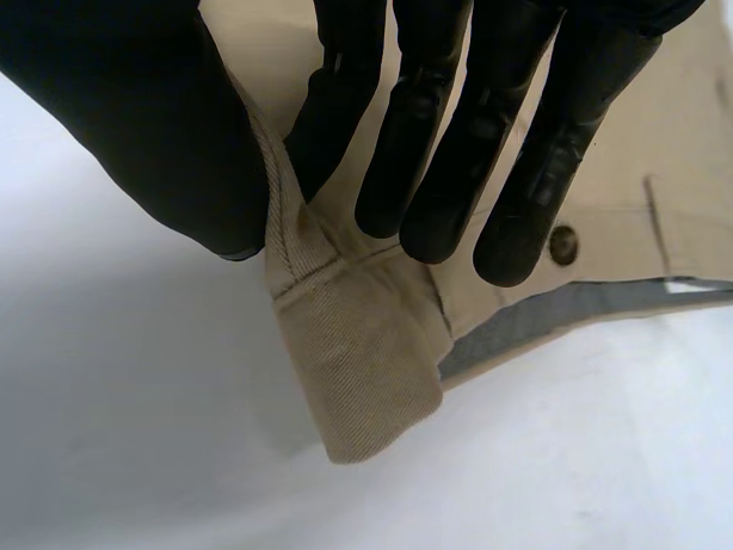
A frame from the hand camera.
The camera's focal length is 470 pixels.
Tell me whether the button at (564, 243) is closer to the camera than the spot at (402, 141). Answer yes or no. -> No
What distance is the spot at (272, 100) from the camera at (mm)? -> Around 171 mm.
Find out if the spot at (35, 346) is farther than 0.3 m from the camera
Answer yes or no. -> No
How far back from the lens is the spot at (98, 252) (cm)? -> Somewhere near 15.0 cm.
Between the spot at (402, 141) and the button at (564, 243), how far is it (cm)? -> Best guess: 12.1 cm.
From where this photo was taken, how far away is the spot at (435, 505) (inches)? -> Roughly 7.0 in from the viewpoint.
